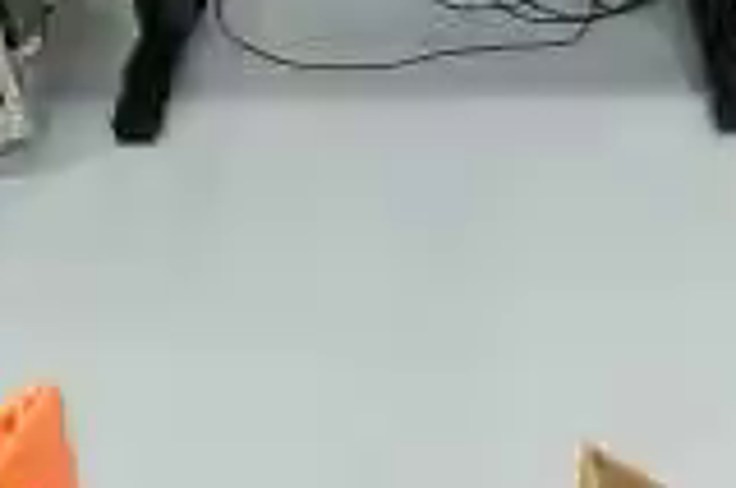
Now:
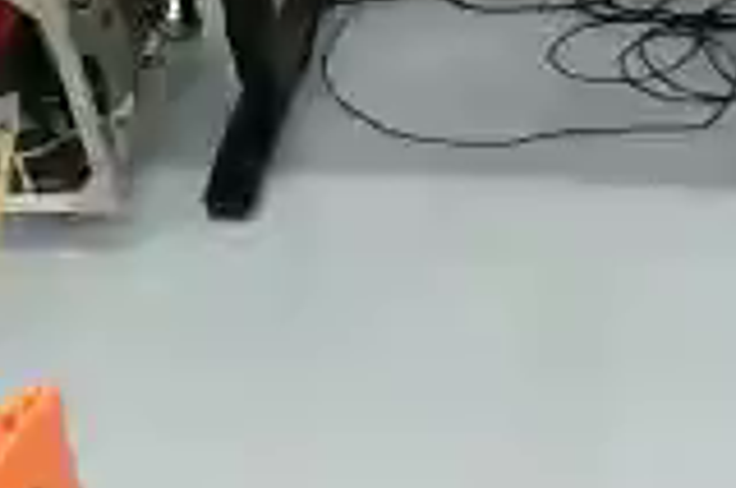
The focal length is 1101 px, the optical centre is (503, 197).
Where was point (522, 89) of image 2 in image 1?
[404, 19]
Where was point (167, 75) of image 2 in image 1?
[71, 22]
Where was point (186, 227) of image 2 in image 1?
[97, 152]
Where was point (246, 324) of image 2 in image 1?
[154, 228]
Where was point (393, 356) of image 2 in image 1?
[290, 246]
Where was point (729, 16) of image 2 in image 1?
out of view
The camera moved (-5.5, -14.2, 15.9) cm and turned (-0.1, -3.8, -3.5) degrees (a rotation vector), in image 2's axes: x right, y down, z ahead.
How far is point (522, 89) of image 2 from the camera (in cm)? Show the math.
Match in image 1: (404, 19)
Lens distortion: small
Corrected for the turn = (404, 19) rotated by (0.1, 3.8, 3.5) degrees = (488, 14)
Disparity in y = 14 - 89 = -75 px
Pixels from centre = 14 - 197 = -183 px
Depth = (focal length × move down - pixels from centre × move ahead) / disparity = (1101 × (-14.2) - (-183) × 15.9) / (-75) = (-15634.2 - (-2909.7)) / (-75) = -12724.5 / (-75) = 169.7 cm
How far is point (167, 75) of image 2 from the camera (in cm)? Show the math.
Match in image 1: (71, 22)
Lens distortion: small
Corrected for the turn = (71, 22) rotated by (0.1, 3.8, 3.5) degrees = (164, 1)
Disparity in y = 1 - 75 = -74 px
Pixels from centre = 1 - 197 = -196 px
Depth = (focal length × move down - pixels from centre × move ahead) / disparity = (1101 × (-14.2) - (-196) × 15.9) / (-74) = (-15634.2 - (-3116.4)) / (-74) = -12517.8 / (-74) = 169.2 cm
